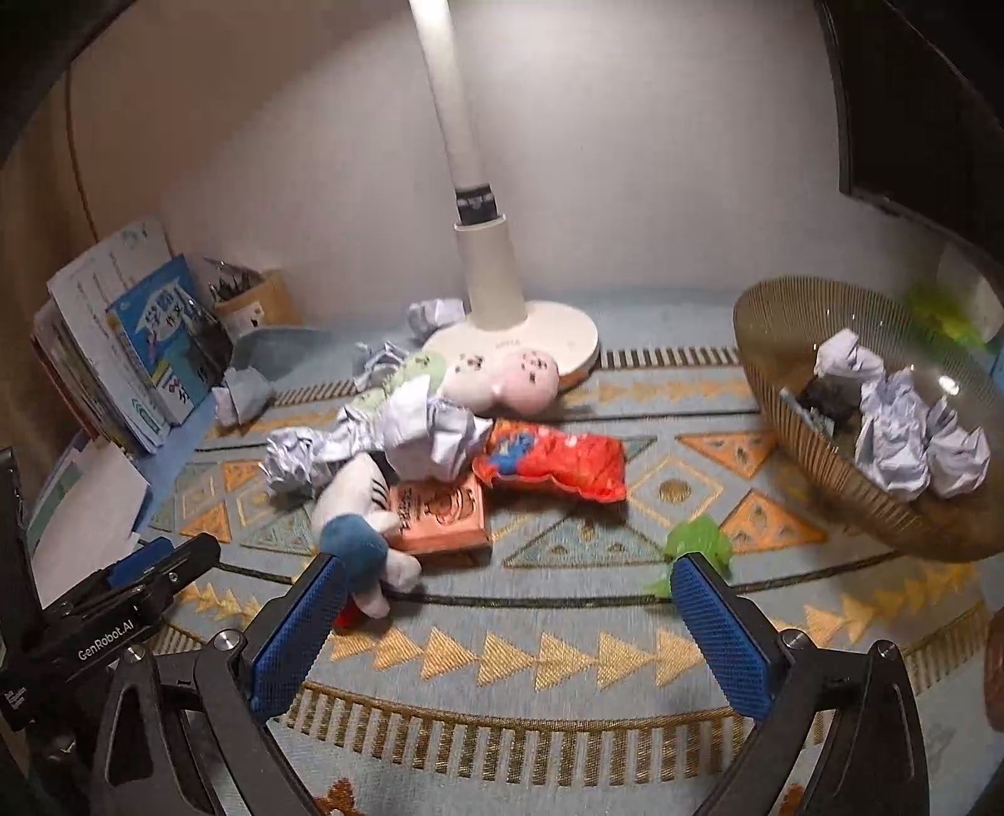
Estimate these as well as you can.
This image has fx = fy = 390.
Looking at this photo directly, which side of the picture is the green toy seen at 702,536 on, left or right?
Answer: right
Which half, bottom or top, does the green toy occupy after the frame is given a three-quarter turn anticlockwise?
Answer: bottom
If the wrist turned the camera away from the brown ribbed bowl seen at 782,318, would it be turning right or left?
Answer: left
